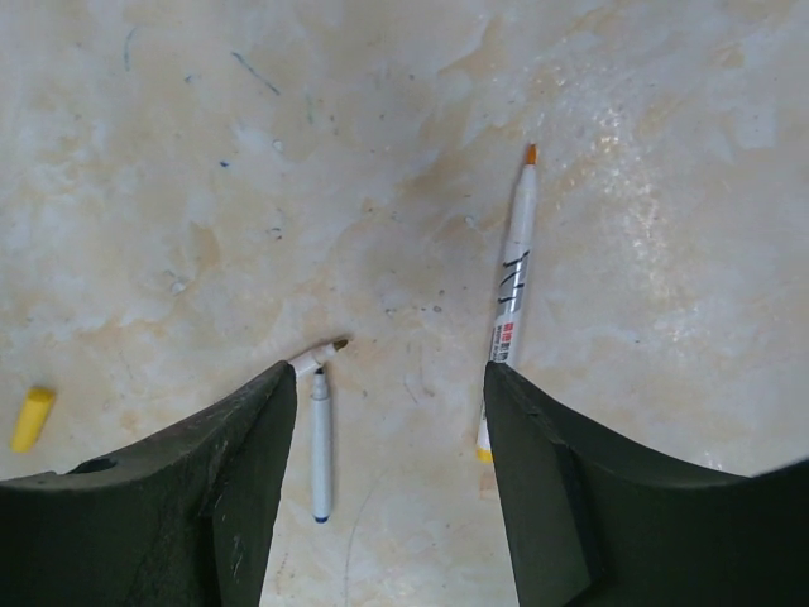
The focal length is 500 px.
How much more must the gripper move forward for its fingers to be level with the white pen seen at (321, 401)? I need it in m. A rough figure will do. Close to 0.03 meters.
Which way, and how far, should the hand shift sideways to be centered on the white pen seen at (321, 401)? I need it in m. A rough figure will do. About 0.03 meters to the left, I think.
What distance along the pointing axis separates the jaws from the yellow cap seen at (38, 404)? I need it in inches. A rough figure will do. 2 inches.
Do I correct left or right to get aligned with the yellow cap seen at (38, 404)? Left, I think.
